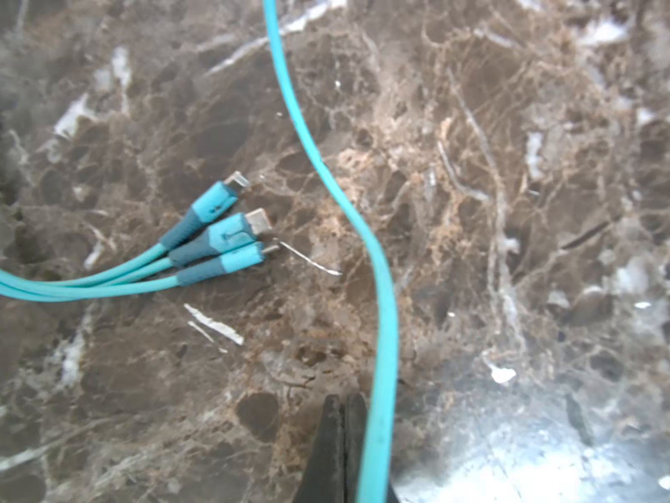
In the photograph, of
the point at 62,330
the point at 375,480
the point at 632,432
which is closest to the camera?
the point at 375,480

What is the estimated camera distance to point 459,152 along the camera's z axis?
100mm

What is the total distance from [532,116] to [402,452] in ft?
0.390

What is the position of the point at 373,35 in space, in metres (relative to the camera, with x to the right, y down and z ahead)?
(0.015, -0.077, 0.106)

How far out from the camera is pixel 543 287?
94 millimetres

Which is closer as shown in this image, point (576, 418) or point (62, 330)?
point (576, 418)

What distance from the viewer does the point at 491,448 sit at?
0.304ft

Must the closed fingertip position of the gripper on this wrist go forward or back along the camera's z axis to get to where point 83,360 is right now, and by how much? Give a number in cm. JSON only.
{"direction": "forward", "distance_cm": 1.8}

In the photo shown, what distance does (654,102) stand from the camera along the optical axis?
0.093 m

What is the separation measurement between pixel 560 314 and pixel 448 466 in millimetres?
61

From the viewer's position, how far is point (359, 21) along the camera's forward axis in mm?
107

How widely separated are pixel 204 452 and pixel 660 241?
0.565ft

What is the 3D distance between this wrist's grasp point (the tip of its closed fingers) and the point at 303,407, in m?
0.015

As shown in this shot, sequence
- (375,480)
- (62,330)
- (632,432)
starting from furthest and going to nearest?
1. (62,330)
2. (632,432)
3. (375,480)

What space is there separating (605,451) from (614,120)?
10.3cm

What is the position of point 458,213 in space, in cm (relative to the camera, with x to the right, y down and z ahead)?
(4.4, -1.3, 9.9)

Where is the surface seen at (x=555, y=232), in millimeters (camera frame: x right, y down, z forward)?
(76, -6, 94)

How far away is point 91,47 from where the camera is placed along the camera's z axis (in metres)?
0.120

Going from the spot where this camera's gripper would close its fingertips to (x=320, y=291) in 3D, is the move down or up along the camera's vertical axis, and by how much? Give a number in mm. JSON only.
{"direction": "up", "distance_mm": 37}

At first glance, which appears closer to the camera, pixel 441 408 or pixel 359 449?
pixel 359 449

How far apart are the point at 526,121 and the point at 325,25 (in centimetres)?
8.2

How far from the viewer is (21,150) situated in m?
0.121

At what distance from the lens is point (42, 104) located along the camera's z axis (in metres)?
0.122

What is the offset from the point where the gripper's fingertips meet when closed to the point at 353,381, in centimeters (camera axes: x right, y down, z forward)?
(0.5, -0.8, 0.5)

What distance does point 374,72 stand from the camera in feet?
0.346

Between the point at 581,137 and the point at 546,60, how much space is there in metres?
0.029
